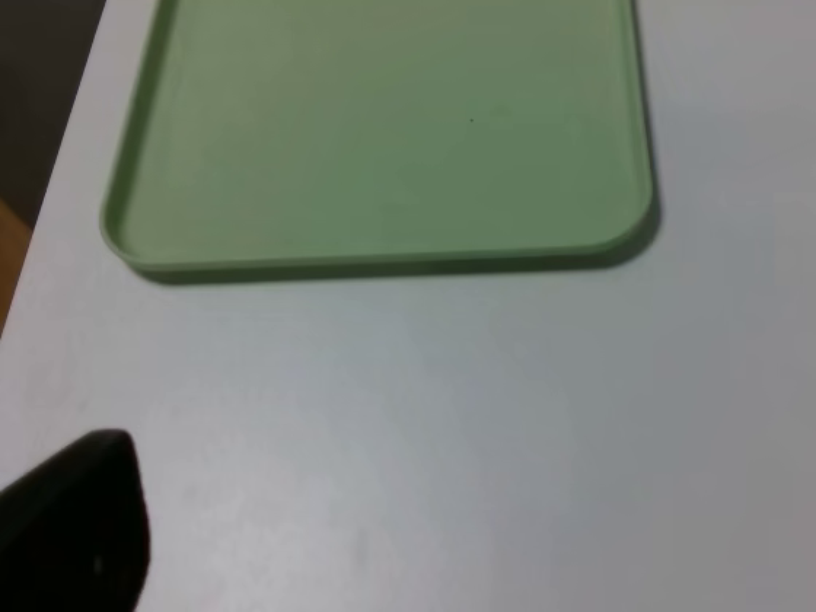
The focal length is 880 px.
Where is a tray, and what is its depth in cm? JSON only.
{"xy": [376, 93], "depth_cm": 45.6}
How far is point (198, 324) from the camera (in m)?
0.395
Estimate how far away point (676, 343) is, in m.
0.370
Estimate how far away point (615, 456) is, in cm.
34.7
